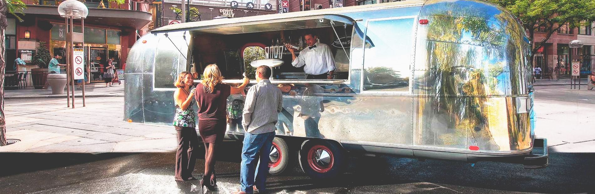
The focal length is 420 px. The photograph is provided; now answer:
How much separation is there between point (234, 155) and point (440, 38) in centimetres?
401

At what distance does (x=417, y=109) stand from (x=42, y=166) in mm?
5545

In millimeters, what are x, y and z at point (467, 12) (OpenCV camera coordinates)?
(1919, -962, 4719)

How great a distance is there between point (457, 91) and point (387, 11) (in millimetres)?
1241

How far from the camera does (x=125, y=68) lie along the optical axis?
709 centimetres

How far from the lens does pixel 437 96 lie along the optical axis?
4.68m

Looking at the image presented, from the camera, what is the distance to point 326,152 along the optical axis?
17.9 ft

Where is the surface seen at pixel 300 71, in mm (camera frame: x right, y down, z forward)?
(59, -467, 7543)

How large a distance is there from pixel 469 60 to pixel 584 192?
83.0 inches

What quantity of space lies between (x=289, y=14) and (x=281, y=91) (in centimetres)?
108

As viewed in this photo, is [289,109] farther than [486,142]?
Yes

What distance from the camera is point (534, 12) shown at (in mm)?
20219

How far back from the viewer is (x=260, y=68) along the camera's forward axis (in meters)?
4.75

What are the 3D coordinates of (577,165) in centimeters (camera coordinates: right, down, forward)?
(413, 102, 615)

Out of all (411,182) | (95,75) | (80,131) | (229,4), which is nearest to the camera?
(411,182)

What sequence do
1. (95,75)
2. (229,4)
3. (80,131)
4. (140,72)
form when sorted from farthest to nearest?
(229,4) → (95,75) → (80,131) → (140,72)

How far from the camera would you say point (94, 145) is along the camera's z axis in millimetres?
7879

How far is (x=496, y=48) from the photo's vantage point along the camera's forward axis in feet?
15.2

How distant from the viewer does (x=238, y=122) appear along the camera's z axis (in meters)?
5.94

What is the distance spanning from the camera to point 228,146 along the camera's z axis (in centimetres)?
790

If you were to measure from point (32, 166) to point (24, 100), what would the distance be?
11502 mm

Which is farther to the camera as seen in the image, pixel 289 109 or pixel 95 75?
pixel 95 75
